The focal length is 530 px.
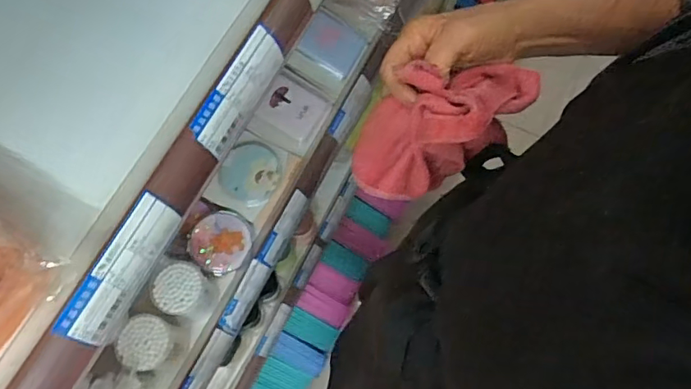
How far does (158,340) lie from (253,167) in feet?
0.698

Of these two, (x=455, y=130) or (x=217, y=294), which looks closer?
(x=455, y=130)

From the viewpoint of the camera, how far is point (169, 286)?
52.1 centimetres

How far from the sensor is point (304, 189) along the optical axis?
63.9 cm

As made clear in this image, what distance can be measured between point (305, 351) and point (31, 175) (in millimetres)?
799

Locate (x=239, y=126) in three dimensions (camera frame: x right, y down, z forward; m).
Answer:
(-0.072, -0.046, 0.357)

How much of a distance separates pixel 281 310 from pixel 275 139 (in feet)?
1.147

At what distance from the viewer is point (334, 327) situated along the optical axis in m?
1.073

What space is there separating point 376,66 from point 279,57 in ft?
1.033

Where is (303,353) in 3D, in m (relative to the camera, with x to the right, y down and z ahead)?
(-0.083, 0.313, 1.044)

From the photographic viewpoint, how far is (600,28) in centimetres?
42.6

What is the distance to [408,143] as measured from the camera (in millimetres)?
416

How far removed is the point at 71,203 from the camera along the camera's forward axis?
0.313m

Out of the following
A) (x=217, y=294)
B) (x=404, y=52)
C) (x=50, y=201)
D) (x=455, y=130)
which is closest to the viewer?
(x=50, y=201)

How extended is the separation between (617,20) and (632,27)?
14mm

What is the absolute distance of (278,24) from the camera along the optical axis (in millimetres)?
378

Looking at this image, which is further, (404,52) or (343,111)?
(343,111)

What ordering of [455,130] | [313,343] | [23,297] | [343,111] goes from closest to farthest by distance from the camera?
[23,297]
[455,130]
[343,111]
[313,343]

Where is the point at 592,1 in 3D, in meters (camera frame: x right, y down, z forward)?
(0.195, -0.152, 0.418)

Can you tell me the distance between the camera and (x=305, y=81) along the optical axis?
2.143ft

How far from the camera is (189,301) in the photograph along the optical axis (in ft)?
1.706

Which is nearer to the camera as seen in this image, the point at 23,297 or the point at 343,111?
the point at 23,297
